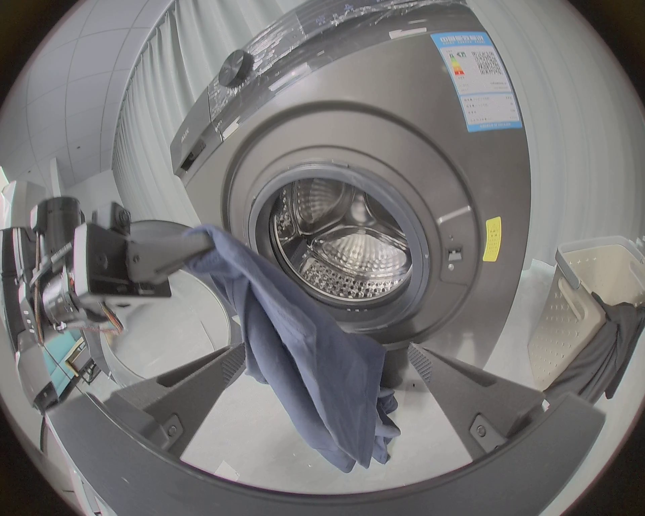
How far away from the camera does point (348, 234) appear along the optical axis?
569 millimetres

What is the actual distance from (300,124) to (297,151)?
0.035 metres

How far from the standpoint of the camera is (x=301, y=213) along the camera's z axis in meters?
0.596

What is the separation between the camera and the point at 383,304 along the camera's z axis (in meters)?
0.343

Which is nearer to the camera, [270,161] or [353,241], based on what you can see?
[270,161]

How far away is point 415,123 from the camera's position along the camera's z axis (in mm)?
132

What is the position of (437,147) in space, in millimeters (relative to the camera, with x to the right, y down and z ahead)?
(114, -110, 137)

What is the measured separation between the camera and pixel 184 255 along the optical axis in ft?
0.339

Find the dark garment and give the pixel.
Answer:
(598, 356)

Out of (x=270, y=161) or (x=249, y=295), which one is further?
(x=270, y=161)

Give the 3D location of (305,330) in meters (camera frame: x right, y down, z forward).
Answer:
(-0.012, 0.048, 0.110)

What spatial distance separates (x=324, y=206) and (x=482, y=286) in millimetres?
464

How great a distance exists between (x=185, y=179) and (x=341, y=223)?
45.1 centimetres

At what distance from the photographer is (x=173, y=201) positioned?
1.232 m

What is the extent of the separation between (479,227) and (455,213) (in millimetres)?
32

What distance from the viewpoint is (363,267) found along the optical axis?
57.7cm

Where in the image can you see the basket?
(562, 323)

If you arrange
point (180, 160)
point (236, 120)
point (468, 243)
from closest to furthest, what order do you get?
point (468, 243)
point (236, 120)
point (180, 160)

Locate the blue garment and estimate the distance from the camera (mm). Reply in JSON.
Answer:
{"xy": [302, 350], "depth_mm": 109}

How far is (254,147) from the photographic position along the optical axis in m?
0.222
